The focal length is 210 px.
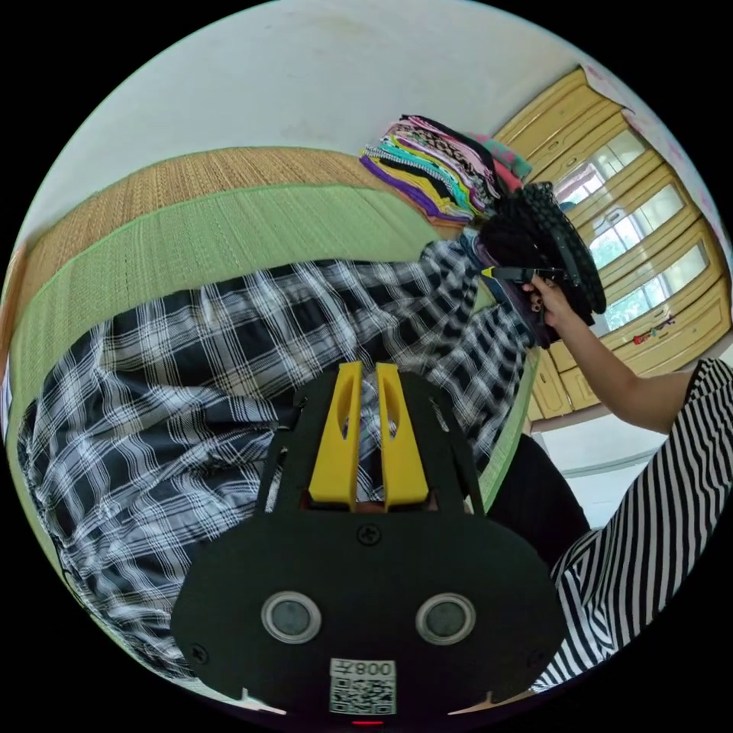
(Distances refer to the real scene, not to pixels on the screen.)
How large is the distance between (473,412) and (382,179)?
0.70 meters

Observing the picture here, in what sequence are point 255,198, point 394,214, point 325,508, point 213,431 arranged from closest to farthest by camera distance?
point 325,508, point 213,431, point 255,198, point 394,214

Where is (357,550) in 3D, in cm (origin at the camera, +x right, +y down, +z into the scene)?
(-0.3, 4.5, 4.3)

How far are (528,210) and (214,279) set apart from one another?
68.2 centimetres

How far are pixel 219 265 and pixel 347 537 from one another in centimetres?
30.1

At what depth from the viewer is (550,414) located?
51.93 inches

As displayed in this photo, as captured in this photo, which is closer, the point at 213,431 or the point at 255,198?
the point at 213,431

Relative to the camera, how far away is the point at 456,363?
0.33 m

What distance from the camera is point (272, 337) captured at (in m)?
0.21

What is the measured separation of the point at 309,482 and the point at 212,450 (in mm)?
141

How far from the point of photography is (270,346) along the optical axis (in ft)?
0.69

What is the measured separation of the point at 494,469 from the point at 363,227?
491 millimetres

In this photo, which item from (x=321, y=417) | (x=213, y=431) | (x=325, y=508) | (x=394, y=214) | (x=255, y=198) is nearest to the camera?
(x=325, y=508)

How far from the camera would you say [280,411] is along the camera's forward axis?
0.636ft

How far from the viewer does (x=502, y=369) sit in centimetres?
38.9

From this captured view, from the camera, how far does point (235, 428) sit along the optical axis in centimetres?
16.6

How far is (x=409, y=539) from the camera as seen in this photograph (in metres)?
0.04

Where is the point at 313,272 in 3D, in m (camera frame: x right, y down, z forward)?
(-0.078, -0.135, 0.269)

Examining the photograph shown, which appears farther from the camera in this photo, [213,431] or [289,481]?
[213,431]

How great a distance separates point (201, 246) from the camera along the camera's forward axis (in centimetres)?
20.4

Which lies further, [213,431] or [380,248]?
[380,248]

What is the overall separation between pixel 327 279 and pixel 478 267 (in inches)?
18.45

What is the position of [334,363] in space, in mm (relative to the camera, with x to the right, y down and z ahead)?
(-41, -10, 237)
